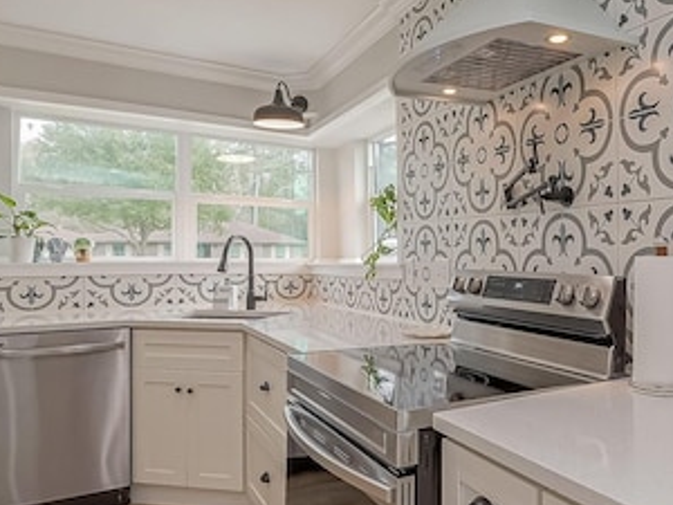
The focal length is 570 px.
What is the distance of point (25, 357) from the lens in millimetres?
3001

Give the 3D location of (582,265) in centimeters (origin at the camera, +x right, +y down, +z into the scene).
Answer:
(68, 4, 145)

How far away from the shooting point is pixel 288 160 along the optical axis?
4.23 meters

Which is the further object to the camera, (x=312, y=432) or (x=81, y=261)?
(x=81, y=261)

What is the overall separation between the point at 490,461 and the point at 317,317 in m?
2.20

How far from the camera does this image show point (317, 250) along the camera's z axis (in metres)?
4.20

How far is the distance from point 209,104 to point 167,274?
108cm

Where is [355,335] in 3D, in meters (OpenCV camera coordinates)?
(0.10, 0.33, 2.29)

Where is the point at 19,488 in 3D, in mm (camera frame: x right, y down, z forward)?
(-1323, 1046, 2988)

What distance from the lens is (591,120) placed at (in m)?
1.43

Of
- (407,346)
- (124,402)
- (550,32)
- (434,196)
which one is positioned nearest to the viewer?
(550,32)

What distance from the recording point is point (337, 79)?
11.6 ft

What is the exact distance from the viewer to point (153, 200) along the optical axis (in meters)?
3.94

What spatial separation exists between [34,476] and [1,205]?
4.87 feet

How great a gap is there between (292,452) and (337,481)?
34 cm

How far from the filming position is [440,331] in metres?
2.09

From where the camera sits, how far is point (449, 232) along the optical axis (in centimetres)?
219

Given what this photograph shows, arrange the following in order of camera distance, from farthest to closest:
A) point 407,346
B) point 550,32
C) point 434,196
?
point 434,196
point 407,346
point 550,32

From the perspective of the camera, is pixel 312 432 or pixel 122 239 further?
pixel 122 239

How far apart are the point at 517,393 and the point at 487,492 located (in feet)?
1.07

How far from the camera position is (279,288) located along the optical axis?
4056 millimetres

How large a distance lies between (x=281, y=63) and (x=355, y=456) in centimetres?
300

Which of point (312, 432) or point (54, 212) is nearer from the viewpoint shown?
point (312, 432)
